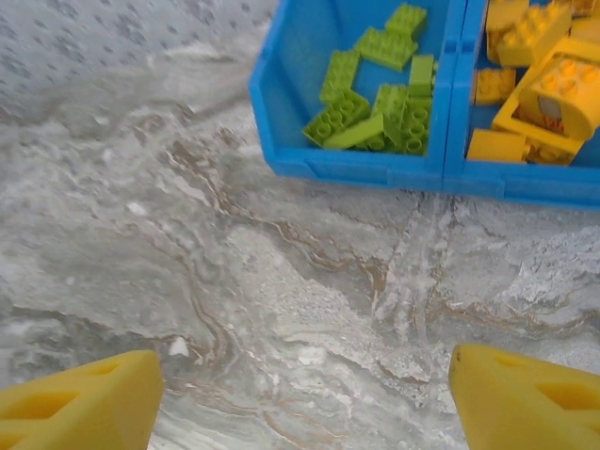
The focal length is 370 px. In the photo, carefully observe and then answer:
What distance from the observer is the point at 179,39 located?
53.3cm

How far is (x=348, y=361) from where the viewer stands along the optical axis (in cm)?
29.9

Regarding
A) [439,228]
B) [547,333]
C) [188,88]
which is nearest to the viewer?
[547,333]

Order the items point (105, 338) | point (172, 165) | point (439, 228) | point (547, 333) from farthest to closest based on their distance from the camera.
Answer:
1. point (172, 165)
2. point (105, 338)
3. point (439, 228)
4. point (547, 333)

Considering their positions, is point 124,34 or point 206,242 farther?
point 124,34

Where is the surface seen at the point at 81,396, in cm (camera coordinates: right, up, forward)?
(-4.1, -3.2, 6.8)

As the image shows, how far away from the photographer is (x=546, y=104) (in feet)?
0.869

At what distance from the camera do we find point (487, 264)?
29.2cm

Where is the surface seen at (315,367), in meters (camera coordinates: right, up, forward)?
(0.013, -0.119, 0.306)

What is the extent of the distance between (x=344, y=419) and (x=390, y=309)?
0.305ft

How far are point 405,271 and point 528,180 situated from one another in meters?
0.115

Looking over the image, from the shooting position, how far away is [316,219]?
355 millimetres

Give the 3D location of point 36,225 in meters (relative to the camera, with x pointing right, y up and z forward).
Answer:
(-0.352, -0.001, 0.486)

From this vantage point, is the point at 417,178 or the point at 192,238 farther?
the point at 192,238

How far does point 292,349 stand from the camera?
0.317 metres

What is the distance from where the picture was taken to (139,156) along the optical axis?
18.48 inches

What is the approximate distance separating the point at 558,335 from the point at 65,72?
741mm

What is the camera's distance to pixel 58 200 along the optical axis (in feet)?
1.607

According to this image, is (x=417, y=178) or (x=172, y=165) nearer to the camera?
(x=417, y=178)

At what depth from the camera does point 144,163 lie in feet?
1.515

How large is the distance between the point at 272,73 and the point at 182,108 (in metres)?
0.217

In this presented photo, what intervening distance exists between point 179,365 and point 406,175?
26.8cm

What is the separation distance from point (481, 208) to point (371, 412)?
18.8cm
